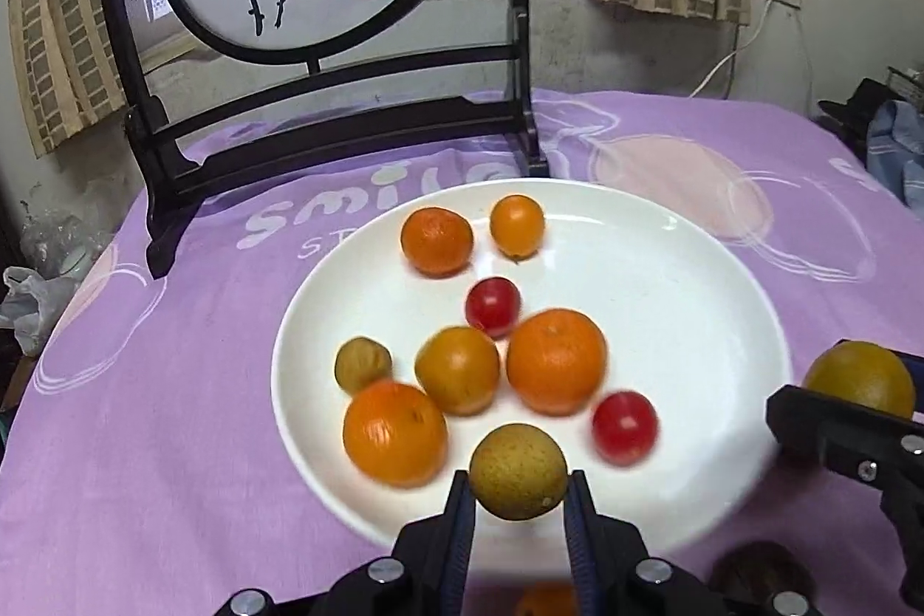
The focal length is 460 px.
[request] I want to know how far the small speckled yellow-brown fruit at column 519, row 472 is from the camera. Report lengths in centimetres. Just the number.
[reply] 10.5
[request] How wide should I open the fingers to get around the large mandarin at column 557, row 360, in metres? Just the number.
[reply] 0.043
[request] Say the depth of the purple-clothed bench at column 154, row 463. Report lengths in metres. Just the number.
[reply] 0.189
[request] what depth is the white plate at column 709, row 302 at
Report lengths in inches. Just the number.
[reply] 9.7
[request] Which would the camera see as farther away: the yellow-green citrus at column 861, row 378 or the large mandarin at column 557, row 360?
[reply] large mandarin
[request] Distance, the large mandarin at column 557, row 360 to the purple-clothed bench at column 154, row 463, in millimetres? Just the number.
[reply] 224
